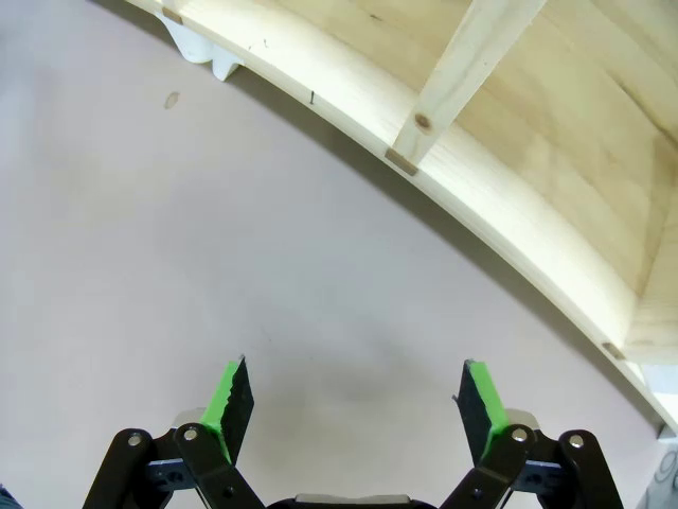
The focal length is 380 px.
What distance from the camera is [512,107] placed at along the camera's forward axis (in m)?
0.217

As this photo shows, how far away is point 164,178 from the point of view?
0.255 meters

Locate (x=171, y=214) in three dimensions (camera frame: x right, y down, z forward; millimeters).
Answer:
(-119, -34, 252)

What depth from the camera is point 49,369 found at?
22.1 cm

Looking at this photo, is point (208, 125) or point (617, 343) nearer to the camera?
point (617, 343)

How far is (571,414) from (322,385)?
21.1cm

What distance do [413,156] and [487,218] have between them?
54mm

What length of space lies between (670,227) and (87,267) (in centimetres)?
43.8

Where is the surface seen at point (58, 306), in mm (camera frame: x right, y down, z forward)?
(-209, 32, 230)

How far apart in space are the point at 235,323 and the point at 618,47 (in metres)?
0.346

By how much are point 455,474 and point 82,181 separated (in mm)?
360

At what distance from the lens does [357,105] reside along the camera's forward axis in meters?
0.202

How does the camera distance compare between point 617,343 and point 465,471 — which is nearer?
point 617,343

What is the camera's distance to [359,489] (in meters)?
0.237

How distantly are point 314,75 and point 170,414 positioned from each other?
0.235 metres

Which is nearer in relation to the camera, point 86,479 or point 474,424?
point 474,424

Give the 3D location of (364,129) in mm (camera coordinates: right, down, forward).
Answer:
(14, -74, 204)

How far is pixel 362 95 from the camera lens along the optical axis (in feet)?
0.666

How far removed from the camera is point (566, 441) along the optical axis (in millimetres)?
82

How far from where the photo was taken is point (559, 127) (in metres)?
0.219

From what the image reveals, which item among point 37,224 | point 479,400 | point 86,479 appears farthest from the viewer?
point 37,224

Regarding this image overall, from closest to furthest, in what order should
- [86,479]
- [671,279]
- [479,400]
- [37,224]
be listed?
[479,400]
[671,279]
[86,479]
[37,224]

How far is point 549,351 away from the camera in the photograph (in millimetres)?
269
